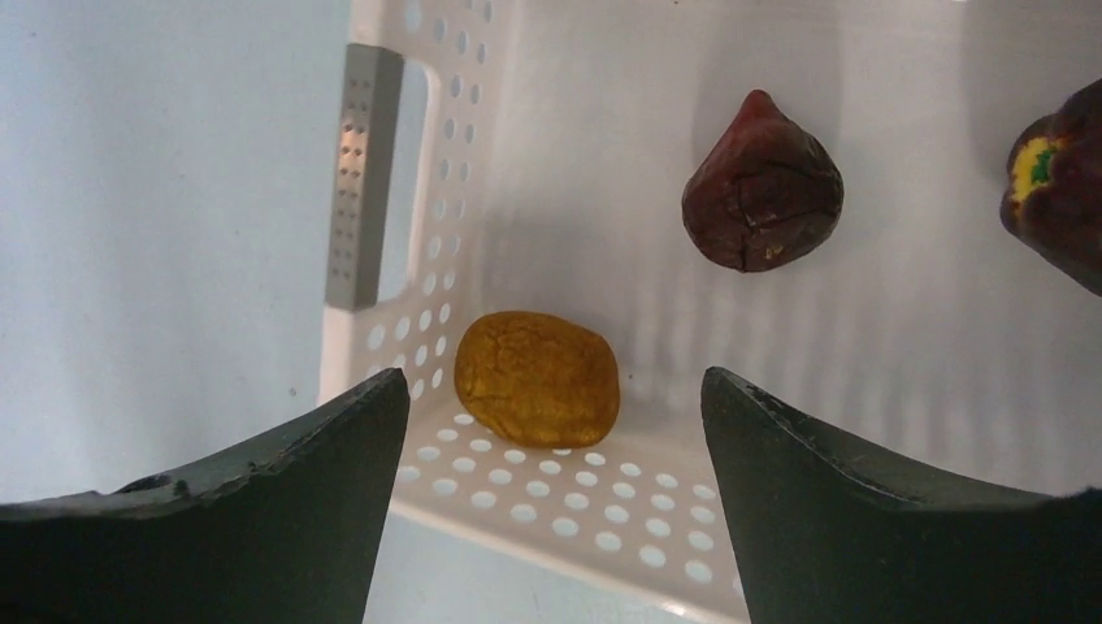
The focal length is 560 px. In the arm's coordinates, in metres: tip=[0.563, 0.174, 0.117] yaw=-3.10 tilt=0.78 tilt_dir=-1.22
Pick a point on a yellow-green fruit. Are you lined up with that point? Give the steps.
Yellow-green fruit: pixel (537, 376)
Going straight down, the gripper lands at: (618, 324)
Gap right in the image ≈ -0.022 m
Gap up in the image ≈ -0.013 m
Image right, in the arm's axes = (cos(yaw), sin(yaw)) = (cos(-3.10), sin(-3.10)) = (-0.999, -0.042)
Image up, in the arm's axes = (-sin(yaw), cos(yaw)) = (0.042, -0.999)
Move = gap right × image right + gap up × image up = -0.022 × (-0.999, -0.042) + (-0.013) × (0.042, -0.999) = (0.021, 0.014) m
New position = tip + move = (0.563, 0.174) + (0.021, 0.014) = (0.584, 0.188) m
Distance to move = √(0.021² + 0.014²) = 0.025 m
Lined up (within 0.02 m)? 0.025 ≥ 0.02, so no
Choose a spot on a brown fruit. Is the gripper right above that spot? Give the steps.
Brown fruit: pixel (763, 189)
Going straight down, the gripper lands at: (618, 324)
Gap right in the image ≈ 0.052 m
Gap up in the image ≈ 0.052 m
Image right, in the arm's axes = (cos(yaw), sin(yaw)) = (cos(-3.10), sin(-3.10)) = (-0.999, -0.042)
Image up, in the arm's axes = (-sin(yaw), cos(yaw)) = (0.042, -0.999)
Move = gap right × image right + gap up × image up = 0.052 × (-0.999, -0.042) + 0.052 × (0.042, -0.999) = (-0.050, -0.054) m
New position = tip + move = (0.563, 0.174) + (-0.050, -0.054) = (0.513, 0.120) m
Distance to move = √((-0.050)² + (-0.054)²) = 0.074 m
Lined up (within 0.02 m)? 0.074 ≥ 0.02, so no
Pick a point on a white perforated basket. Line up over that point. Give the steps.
White perforated basket: pixel (920, 334)
Going straight down, the gripper lands at: (618, 324)
Gap right in the image ≈ 0.114 m
Gap up in the image ≈ 0.001 m
Image right, in the arm's axes = (cos(yaw), sin(yaw)) = (cos(-3.10), sin(-3.10)) = (-0.999, -0.042)
Image up, in the arm's axes = (-sin(yaw), cos(yaw)) = (0.042, -0.999)
Move = gap right × image right + gap up × image up = 0.114 × (-0.999, -0.042) + 0.001 × (0.042, -0.999) = (-0.114, -0.006) m
New position = tip + move = (0.563, 0.174) + (-0.114, -0.006) = (0.449, 0.168) m
Distance to move = √((-0.114)² + (-0.006)²) = 0.114 m
Lined up to begin with (within 0.02 m)? 0.114 ≥ 0.02, so no
